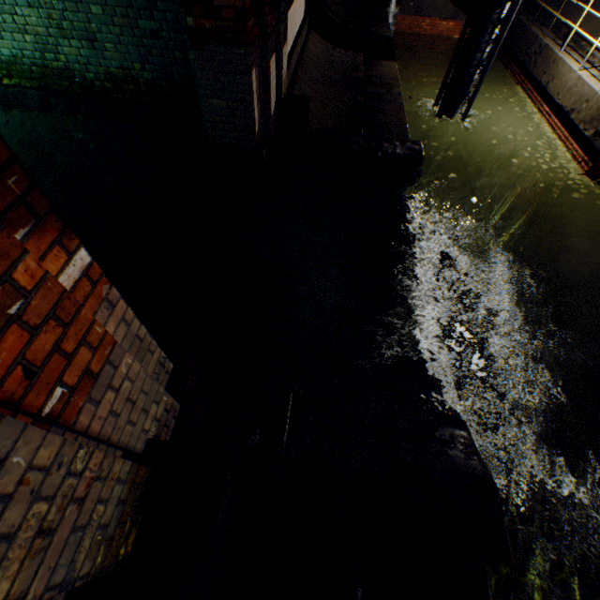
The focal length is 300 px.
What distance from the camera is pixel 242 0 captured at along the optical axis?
293 cm

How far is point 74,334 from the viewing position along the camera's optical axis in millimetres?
1053

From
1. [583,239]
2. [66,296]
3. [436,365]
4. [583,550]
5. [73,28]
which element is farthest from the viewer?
[583,239]

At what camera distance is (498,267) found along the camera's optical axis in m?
9.60

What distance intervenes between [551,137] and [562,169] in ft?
3.47

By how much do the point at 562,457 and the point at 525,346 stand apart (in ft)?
9.72

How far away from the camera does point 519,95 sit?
9648mm

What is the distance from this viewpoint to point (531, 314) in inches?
368

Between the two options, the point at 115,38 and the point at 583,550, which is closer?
the point at 115,38

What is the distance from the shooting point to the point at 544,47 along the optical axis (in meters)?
8.97

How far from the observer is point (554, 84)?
834cm

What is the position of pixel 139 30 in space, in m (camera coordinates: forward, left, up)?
(3.78, 2.03, 3.40)

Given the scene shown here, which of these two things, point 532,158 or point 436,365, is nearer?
point 436,365

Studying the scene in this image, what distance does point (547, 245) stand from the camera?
8891mm

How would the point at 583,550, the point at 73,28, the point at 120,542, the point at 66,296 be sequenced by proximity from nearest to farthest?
the point at 66,296, the point at 120,542, the point at 73,28, the point at 583,550

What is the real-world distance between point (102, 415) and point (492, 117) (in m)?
15.0

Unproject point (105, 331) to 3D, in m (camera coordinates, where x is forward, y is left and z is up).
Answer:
(1.21, 0.79, -0.13)

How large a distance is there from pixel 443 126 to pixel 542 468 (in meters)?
9.32

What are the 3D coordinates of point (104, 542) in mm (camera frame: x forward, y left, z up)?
(1253, 816, -1012)

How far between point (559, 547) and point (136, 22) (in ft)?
38.2

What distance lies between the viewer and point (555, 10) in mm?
10703

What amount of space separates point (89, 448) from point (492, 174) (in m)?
13.6
